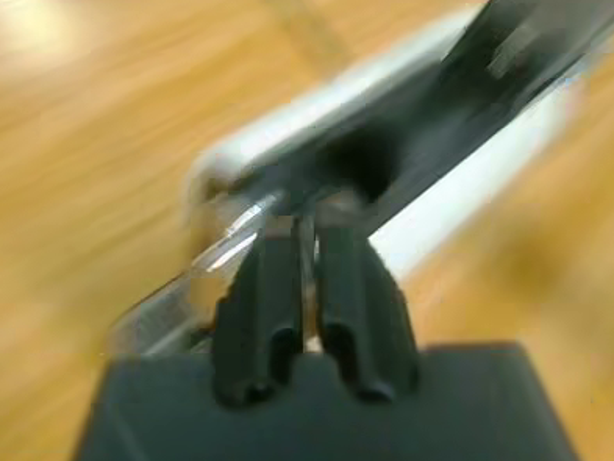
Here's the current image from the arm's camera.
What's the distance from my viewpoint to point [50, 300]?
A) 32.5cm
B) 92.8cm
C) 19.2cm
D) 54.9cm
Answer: A
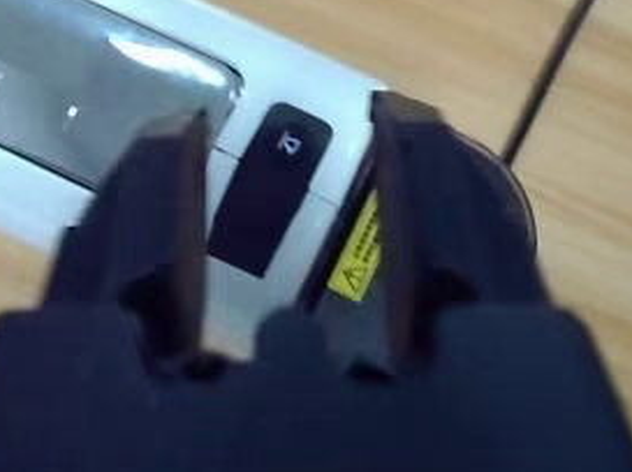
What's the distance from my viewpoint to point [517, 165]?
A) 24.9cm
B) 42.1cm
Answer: B
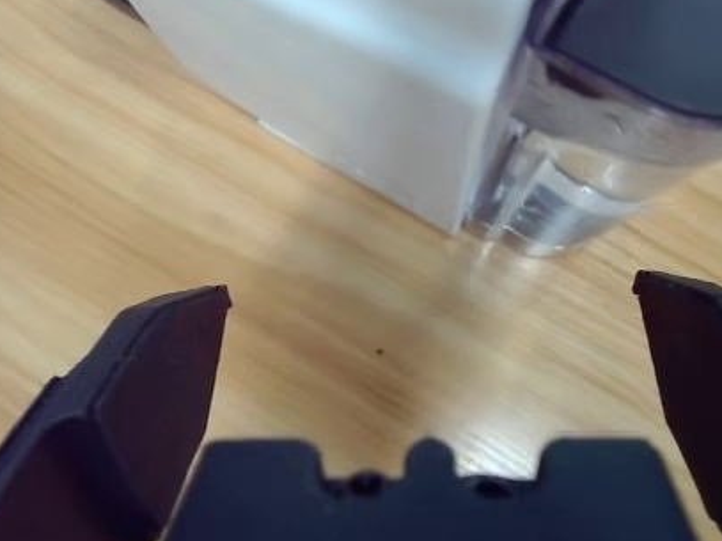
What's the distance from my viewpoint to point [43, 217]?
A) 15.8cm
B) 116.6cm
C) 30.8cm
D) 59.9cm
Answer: C
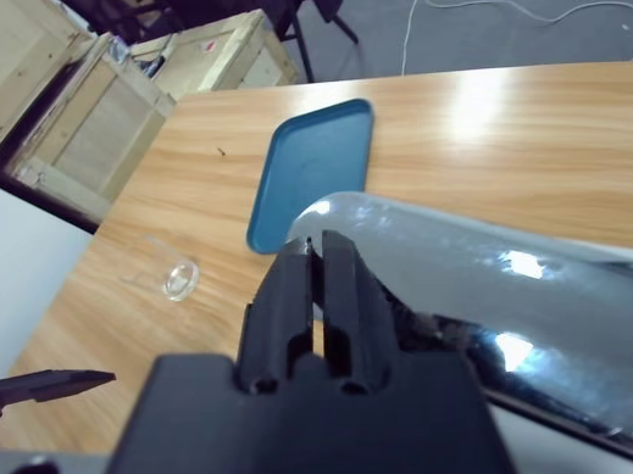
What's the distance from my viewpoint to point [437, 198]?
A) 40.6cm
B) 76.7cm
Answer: A
